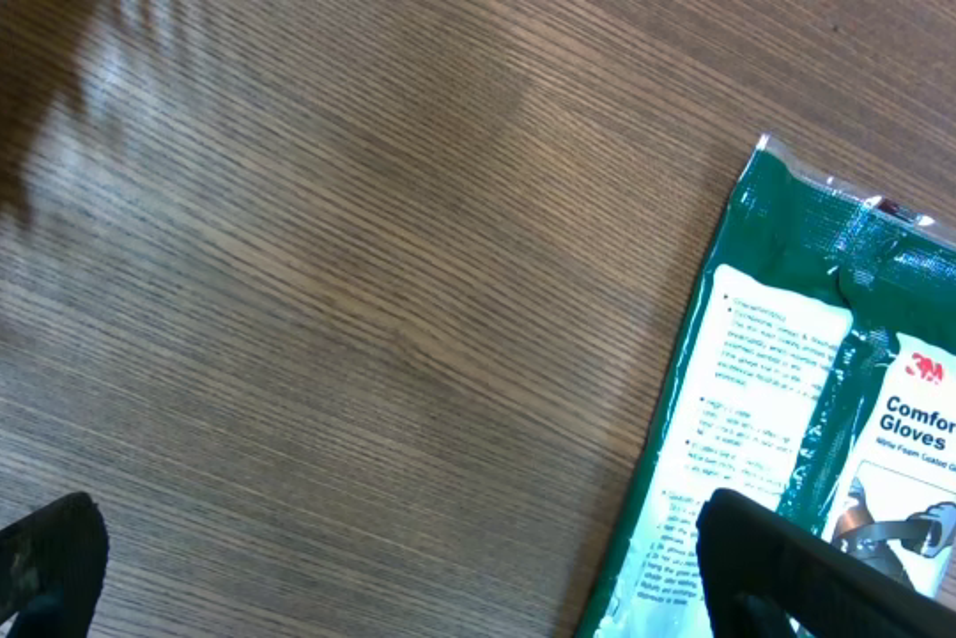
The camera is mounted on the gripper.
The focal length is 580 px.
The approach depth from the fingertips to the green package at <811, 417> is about 9.6 centimetres.
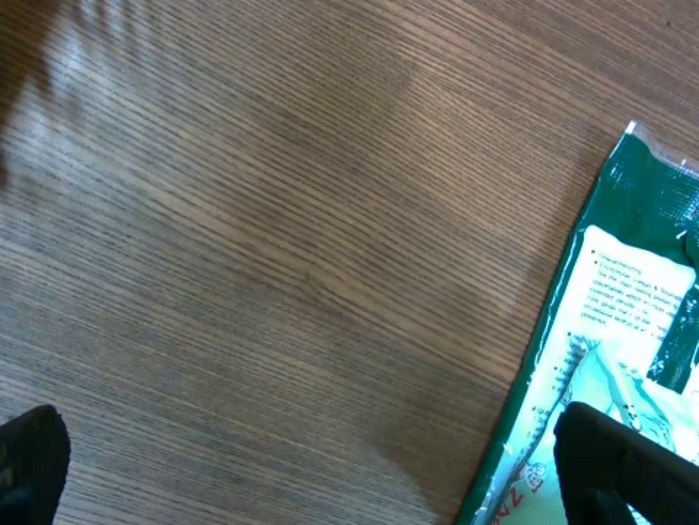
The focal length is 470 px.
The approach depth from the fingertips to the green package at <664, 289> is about 10.7 centimetres.
